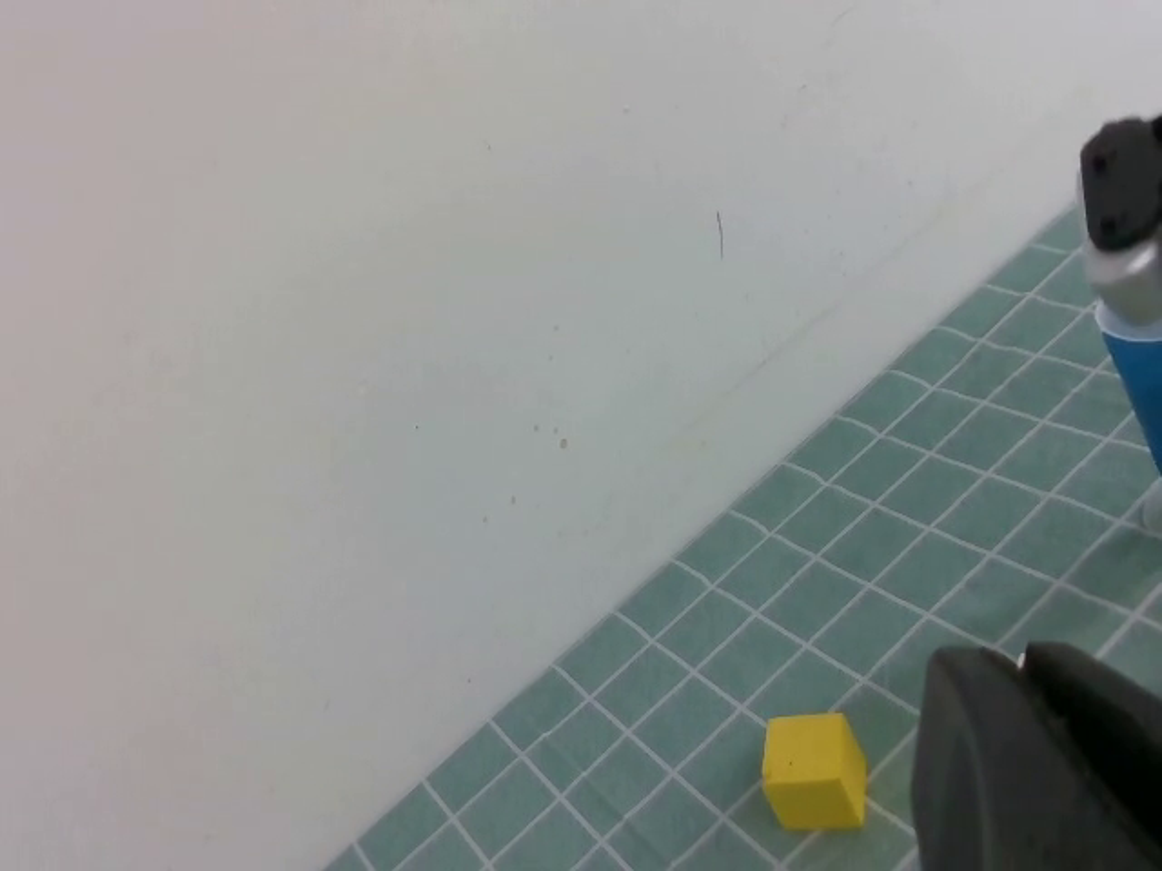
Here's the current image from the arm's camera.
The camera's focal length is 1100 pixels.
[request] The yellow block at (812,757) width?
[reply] 4.7 cm
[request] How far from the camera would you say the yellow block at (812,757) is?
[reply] 48.5 cm
